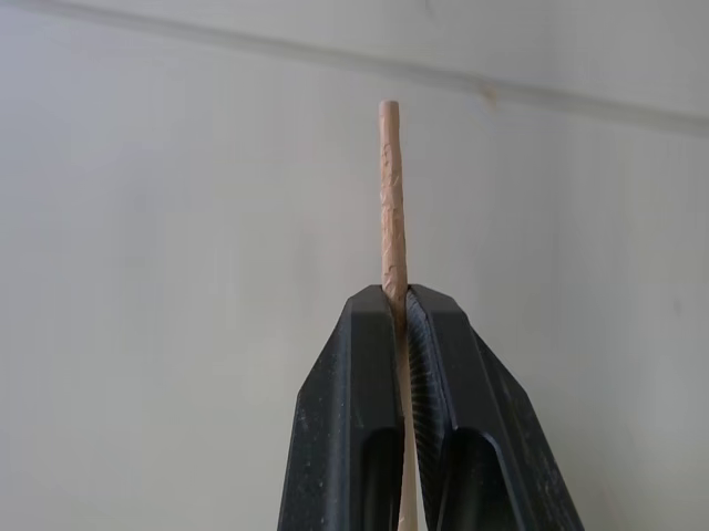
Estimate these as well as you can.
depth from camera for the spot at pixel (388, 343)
approx. 6.9cm

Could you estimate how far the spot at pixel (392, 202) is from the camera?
approx. 10.2cm

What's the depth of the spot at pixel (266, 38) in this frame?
approx. 14.4cm

